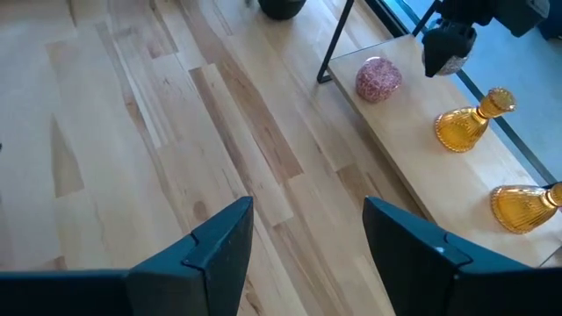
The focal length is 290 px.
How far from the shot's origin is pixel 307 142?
1.465ft

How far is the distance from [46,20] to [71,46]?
0.216 feet

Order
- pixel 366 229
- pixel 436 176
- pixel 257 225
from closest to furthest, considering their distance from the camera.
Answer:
pixel 366 229
pixel 257 225
pixel 436 176

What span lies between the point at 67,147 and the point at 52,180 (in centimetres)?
4.6

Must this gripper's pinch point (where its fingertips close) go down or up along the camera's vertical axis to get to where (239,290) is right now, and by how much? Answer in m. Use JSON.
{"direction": "down", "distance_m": 0.021}

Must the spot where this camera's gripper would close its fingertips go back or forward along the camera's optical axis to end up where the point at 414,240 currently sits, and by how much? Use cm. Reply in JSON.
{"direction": "back", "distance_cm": 3.8}

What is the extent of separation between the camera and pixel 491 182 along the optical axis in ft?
1.393

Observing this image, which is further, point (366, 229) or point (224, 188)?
point (224, 188)

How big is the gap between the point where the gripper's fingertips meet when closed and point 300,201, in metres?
0.300

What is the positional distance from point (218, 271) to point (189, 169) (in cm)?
34.9

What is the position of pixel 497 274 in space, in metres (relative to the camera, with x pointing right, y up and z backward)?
(0.037, -0.020, -0.049)

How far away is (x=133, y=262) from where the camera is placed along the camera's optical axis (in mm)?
335

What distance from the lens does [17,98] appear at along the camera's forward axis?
38.9 cm

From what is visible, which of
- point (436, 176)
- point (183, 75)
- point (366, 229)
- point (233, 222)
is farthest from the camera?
point (183, 75)

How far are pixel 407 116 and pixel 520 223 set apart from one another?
0.692 ft

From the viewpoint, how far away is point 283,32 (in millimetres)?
530

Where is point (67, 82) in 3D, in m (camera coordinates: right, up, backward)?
(-0.319, 0.113, -0.412)

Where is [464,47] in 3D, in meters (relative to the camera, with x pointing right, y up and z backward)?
(0.220, 0.137, -0.346)

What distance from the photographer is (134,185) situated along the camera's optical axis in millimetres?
371

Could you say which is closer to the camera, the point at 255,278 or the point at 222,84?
the point at 255,278

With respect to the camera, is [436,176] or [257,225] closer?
[257,225]

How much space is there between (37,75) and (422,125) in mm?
580

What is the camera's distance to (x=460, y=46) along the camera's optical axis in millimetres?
347

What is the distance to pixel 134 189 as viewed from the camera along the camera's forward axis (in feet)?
1.213

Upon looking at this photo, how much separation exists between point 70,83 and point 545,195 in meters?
0.671

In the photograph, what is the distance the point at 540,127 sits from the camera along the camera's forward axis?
178.5 cm

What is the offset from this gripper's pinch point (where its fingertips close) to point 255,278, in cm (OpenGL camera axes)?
(-4.8, -13.1, -24.5)
